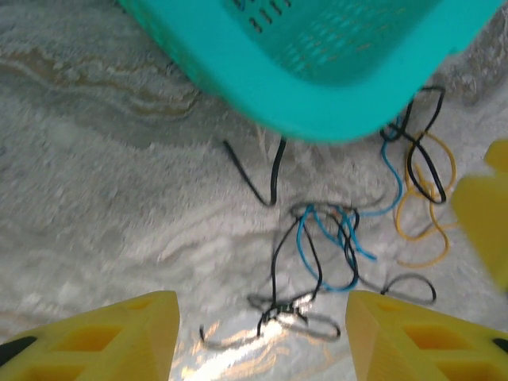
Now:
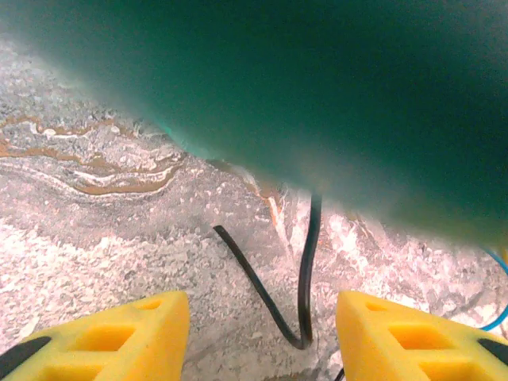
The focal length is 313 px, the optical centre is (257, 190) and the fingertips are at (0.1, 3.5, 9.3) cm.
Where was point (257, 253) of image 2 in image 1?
[247, 159]
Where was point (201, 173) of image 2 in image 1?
[212, 104]
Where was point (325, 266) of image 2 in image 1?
[289, 171]
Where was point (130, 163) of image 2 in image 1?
[165, 94]
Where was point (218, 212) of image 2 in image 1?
[223, 131]
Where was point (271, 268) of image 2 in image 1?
[255, 169]
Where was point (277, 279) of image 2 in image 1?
[258, 176]
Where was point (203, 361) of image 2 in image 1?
[212, 219]
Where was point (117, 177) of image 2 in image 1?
[157, 104]
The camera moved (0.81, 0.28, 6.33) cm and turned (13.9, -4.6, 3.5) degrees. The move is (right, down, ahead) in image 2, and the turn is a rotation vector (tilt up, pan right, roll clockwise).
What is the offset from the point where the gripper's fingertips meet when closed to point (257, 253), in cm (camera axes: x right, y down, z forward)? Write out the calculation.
In image 1: (247, 159)
Lens distortion: small
Corrected for the turn = (247, 159) rotated by (-13.9, 4.6, -3.5) degrees = (273, 235)
Shift in y = 235 - 253 = -18 px
Pixels from centre = 235 - 190 = 45 px
Depth = (focal length * move down - pixels from centre * move ahead) / shift = (313 * 0.28 - 45 * 6.33) / (-18) = (87.64 - 284.85) / (-18) = -197.21 / (-18) = 11.0 cm
Right of the camera = (x - centre x) * depth / focal length = (257 - 257) * 11.0 / 313 = 0.0 cm
Down from the camera = (y - centre y) * depth / focal length = (253 - 190) * 11.0 / 313 = 2.2 cm
From the fingertips = (right, down, depth) - fingertips = (0.0, 2.2, 11.0) - (0.1, 3.5, 9.3) = (-0.1, -1.3, 1.7) cm
Between the fingers? no
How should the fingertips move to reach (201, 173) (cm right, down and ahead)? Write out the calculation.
In image 1: (212, 104)
Lens distortion: small
Corrected for the turn = (212, 104) rotated by (-13.9, 4.6, -3.5) degrees = (236, 184)
Shift in x = 236 - 201 = 35 px
Pixels from centre = 236 - 257 = -21 px
Depth = (focal length * move right - pixels from centre * move ahead) / shift = (313 * 0.81 - (-21) * 6.33) / 35 = (253.53 - (-132.93)) / 35 = 386.46 / 35 = 11.0 cm
Right of the camera = (x - centre x) * depth / focal length = (201 - 257) * 11.0 / 313 = -2.0 cm
Down from the camera = (y - centre y) * depth / focal length = (173 - 190) * 11.0 / 313 = -0.6 cm
From the fingertips = (right, down, depth) - fingertips = (-2.0, -0.6, 11.0) - (0.1, 3.5, 9.3) = (-2.1, -4.1, 1.7) cm
Between the fingers? no
